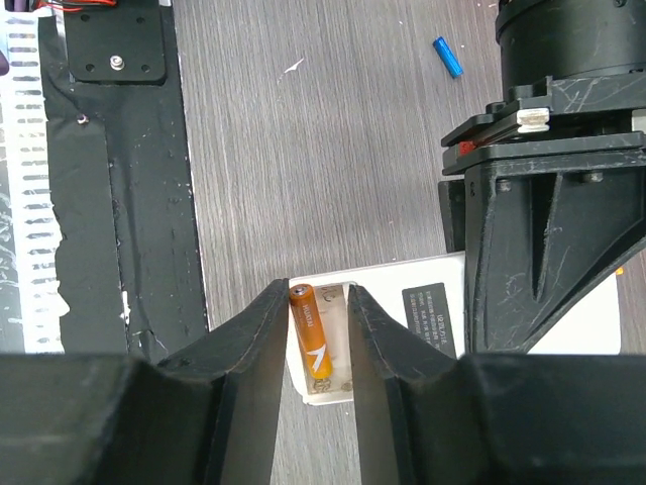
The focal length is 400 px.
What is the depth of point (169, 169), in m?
0.321
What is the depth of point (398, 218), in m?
0.375
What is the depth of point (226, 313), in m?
0.325
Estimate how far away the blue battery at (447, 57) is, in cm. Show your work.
True size ≈ 4.3 cm
Edge pixels: (437, 38), (458, 75)
Size in the image = √((458 − 437)² + (75 − 38)²) = 43 px
Depth = focal length × true size / size in the image = 400 × 4.3 / 43 = 40.0 cm
